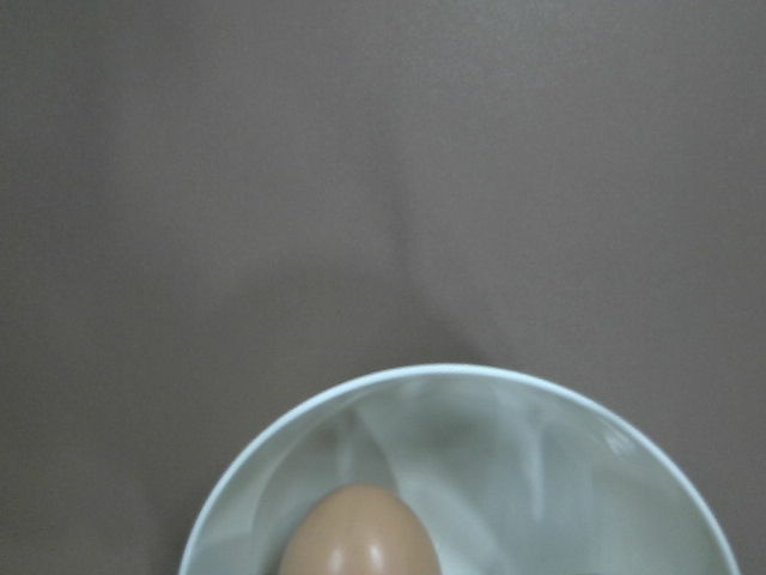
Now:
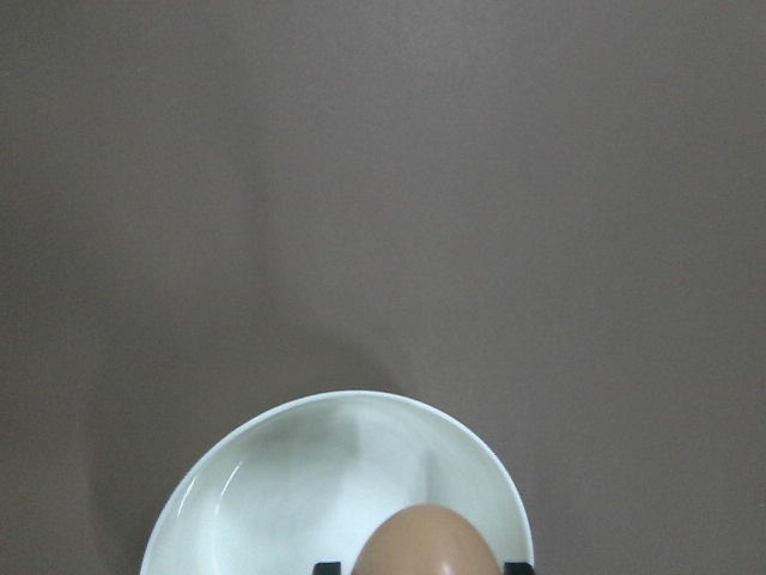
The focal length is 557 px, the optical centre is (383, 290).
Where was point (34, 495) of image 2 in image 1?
[72, 431]
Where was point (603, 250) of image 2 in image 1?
out of view
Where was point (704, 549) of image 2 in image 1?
out of view
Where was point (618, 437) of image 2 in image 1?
out of view
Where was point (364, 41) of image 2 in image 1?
out of view
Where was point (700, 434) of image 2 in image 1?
out of view
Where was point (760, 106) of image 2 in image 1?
out of view
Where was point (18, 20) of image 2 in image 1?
out of view
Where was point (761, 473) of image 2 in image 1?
out of view
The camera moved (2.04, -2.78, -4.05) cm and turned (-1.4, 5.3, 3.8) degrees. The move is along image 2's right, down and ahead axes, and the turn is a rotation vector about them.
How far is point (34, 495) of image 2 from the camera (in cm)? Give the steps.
Same point in image 1: (72, 431)
Lens distortion: small
Without the rotation = (72, 431) rotated by (1.4, -5.3, -3.8) degrees = (13, 447)
Disparity in y = 447 - 495 = -48 px
Pixels from centre = 447 - 290 = 157 px
Depth = (focal length × move down - pixels from centre × move ahead) / disparity = (557 × (-2.78) - 157 × (-4.05)) / (-48) = (-1548.46 - (-635.85)) / (-48) = -912.61 / (-48) = 19.0 cm
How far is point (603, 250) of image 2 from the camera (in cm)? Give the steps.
Same point in image 1: out of view, so can't triangulate
Depth ≈ 24.0 cm
